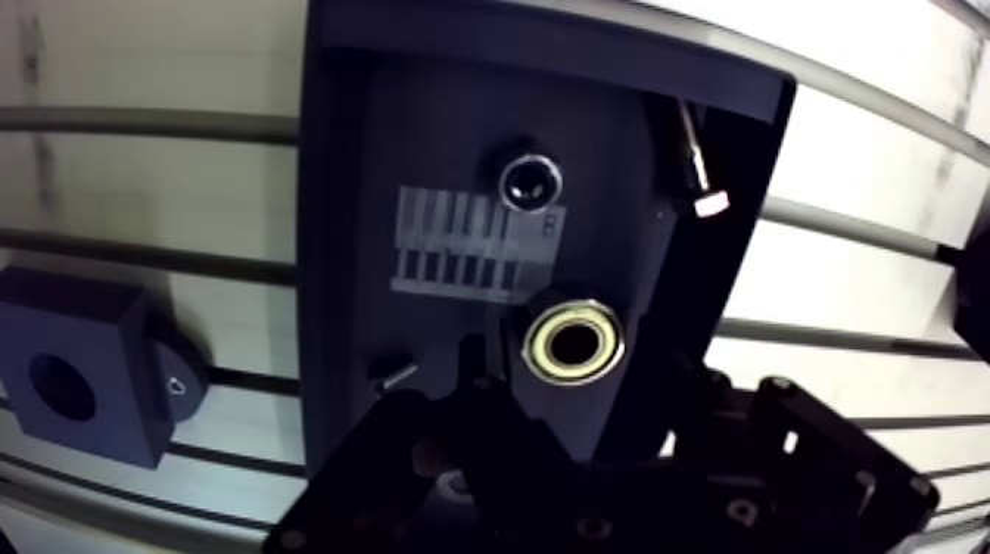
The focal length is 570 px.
What does the striped label measure lengthwise, in mm? I make the striped label about 51 mm.
depth from camera for the bearing
Measure in mm. Around 181 mm.
which is deeper the small pin or the striped label The striped label, by depth.
Which one is more in the foreground, the housing or the dark tray? The dark tray is nearer.
